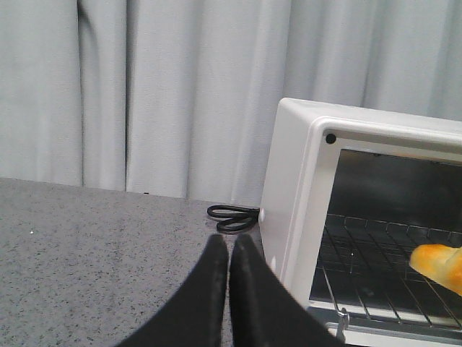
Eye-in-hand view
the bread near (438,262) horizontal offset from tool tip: right: 177mm
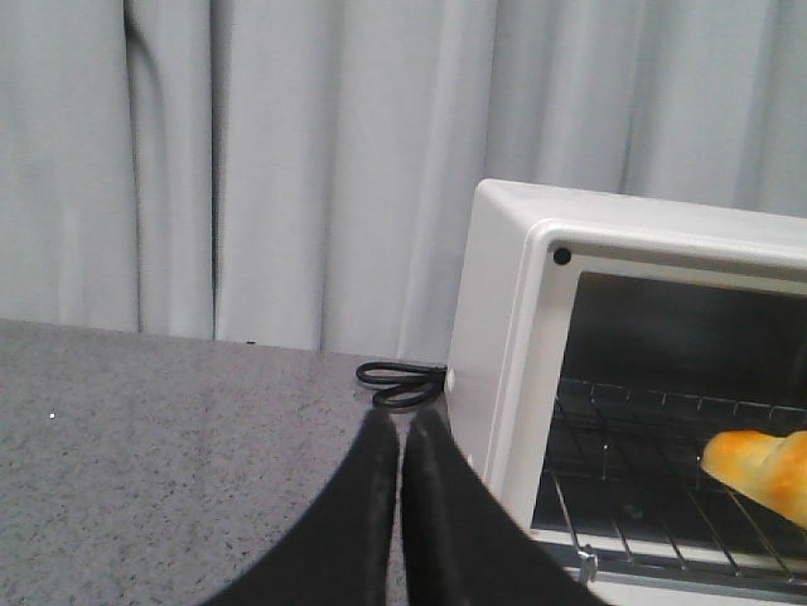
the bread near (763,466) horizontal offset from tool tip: right: 175mm
